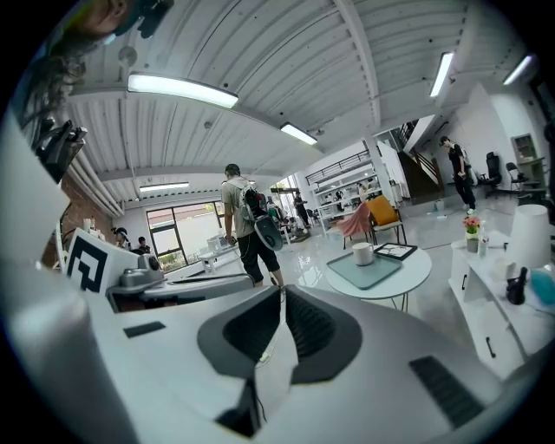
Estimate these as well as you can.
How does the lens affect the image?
Strong fisheye distortion, dark corners
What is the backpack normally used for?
Carrying belongings
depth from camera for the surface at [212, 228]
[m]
In camera coordinates, the surface at [212, 228] has a depth of 4.58 metres.
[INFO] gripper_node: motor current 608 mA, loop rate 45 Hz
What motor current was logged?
The logged motor current was 608 mA.
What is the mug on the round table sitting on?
It is sitting on a tray.
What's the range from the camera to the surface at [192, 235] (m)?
Judging by eye, the surface at [192, 235] is 4.11 metres from the camera.
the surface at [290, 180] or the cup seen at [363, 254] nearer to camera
Between the surface at [290, 180] and the cup seen at [363, 254], the one that comes first in depth is the cup seen at [363, 254].
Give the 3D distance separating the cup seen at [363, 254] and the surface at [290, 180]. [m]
The direct distance between the cup seen at [363, 254] and the surface at [290, 180] works out to 5.77 metres.
